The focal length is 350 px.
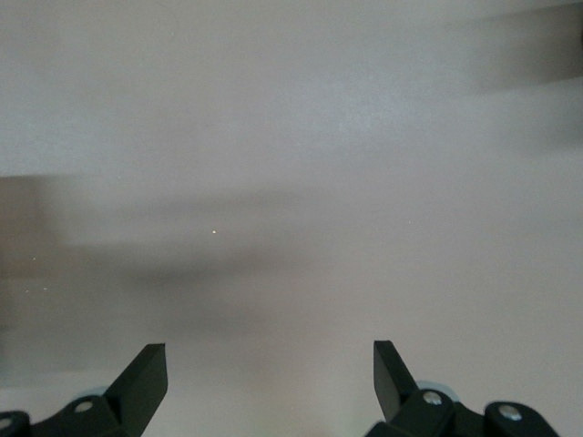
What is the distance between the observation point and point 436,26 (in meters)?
0.495

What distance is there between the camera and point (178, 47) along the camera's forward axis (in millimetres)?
513

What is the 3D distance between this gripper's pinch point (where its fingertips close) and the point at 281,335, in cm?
45.7

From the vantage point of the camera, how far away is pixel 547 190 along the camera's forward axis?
0.534 m

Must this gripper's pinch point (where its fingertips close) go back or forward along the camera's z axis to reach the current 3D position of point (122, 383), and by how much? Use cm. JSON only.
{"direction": "back", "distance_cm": 4.8}

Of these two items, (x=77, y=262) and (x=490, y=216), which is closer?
(x=490, y=216)

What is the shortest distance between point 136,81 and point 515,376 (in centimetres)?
78.2

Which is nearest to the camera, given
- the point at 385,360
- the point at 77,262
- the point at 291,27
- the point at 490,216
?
the point at 385,360

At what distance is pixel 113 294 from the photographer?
597 millimetres

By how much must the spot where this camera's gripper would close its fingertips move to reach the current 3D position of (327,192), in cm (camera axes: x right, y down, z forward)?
(6.3, -10.2, 38.4)

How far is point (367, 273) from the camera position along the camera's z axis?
57.1 centimetres

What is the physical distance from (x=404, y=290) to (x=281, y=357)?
0.239 m

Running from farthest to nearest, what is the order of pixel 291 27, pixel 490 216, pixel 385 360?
pixel 490 216 → pixel 291 27 → pixel 385 360

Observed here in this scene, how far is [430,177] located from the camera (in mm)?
537

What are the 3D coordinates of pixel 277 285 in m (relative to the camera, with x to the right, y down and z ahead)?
(-0.027, 0.108, 0.581)

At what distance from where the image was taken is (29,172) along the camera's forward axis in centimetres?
55.9

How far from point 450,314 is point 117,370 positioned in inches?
23.16

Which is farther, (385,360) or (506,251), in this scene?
(506,251)

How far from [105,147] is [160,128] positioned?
9.5 cm

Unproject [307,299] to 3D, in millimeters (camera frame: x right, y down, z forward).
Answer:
(23, 133, 584)

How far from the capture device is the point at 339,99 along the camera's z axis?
0.519 metres

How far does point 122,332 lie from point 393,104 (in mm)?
584

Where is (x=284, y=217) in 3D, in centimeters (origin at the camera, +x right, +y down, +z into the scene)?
(-1.4, -0.4, 55.8)

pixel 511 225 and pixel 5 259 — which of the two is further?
pixel 5 259

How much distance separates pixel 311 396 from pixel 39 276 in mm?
514

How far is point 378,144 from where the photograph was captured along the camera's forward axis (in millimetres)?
530

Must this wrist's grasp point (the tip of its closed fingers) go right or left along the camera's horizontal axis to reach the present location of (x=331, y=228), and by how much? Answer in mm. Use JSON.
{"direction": "right", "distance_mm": 70}
